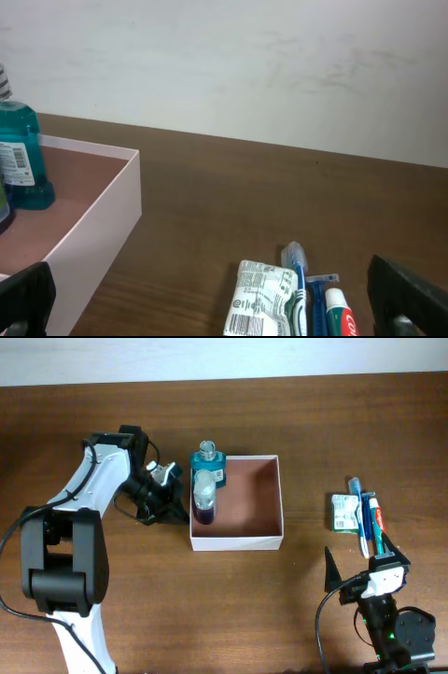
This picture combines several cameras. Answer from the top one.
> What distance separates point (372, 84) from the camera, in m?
Its depth is about 0.558 m.
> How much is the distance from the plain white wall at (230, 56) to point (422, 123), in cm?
They're about 37.3 cm apart.
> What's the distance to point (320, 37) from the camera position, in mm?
Point (320, 37) sits about 531 mm away.
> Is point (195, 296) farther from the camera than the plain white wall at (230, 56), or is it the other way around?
The plain white wall at (230, 56), it's more distant.
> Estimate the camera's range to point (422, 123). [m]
Close to 0.582 m.
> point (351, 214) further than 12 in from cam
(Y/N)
Y
